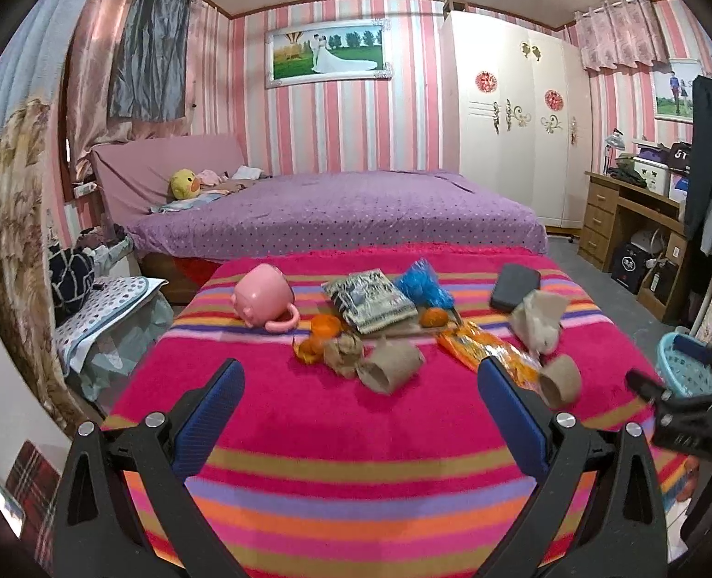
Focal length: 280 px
Q1. Okay, the point at (475, 121) versus the point at (398, 122): which one's closer to the camera?
A1. The point at (475, 121).

Q2. Which of the point at (294, 108) and the point at (444, 213) is at the front, depth-wise?
A2. The point at (444, 213).

Q3. Hey, which is nearer the camera, the point at (150, 185) or the point at (518, 234)?
A3. The point at (518, 234).

Q4. Give me the depth of the point at (523, 318). Measure in feet.
A4. Approx. 1.1 ft.

Q5. How far off is the point at (518, 234) from the point at (444, 213) in feet?
A5. Approx. 1.1 ft.

